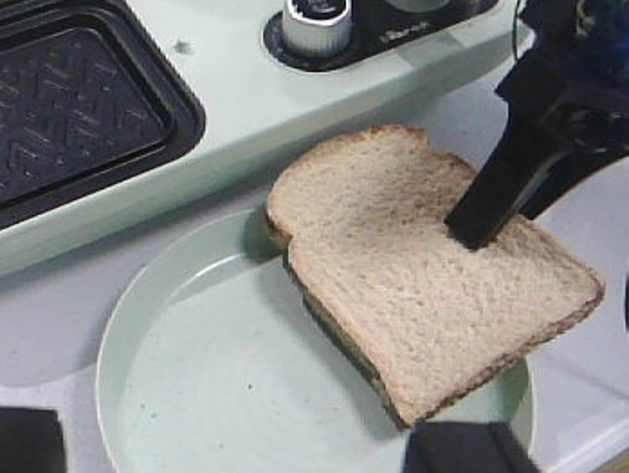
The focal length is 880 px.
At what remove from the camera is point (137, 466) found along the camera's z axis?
1.172 feet

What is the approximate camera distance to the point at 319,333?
406 mm

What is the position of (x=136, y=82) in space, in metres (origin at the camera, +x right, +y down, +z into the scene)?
(-0.086, -0.074, 0.422)

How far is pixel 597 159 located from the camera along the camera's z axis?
38.1cm

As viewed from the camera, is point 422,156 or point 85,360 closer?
point 85,360

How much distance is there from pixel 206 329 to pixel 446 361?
109mm

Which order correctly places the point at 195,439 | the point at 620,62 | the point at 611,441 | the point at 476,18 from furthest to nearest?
1. the point at 476,18
2. the point at 611,441
3. the point at 195,439
4. the point at 620,62

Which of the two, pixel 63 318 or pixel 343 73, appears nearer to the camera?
pixel 63 318

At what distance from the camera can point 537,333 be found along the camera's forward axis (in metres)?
0.378

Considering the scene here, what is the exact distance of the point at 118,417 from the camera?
1.200ft

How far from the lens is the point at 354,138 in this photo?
0.438 metres

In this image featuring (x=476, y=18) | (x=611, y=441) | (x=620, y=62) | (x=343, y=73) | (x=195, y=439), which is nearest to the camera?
(x=620, y=62)

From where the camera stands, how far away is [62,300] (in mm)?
410

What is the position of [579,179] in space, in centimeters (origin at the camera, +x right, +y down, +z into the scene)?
(11.3, -2.4, 39.3)

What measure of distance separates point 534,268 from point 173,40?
8.00 inches

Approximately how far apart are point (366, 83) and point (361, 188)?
0.052 meters

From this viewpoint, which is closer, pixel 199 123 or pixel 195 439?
pixel 195 439

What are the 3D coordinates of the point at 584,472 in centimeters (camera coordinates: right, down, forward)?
(11.4, 10.0, 38.3)

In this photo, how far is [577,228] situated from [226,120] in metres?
0.189

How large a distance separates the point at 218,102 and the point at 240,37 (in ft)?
0.152

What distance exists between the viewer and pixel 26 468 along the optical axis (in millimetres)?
97

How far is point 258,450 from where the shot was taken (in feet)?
1.207

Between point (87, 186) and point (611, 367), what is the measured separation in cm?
24.9
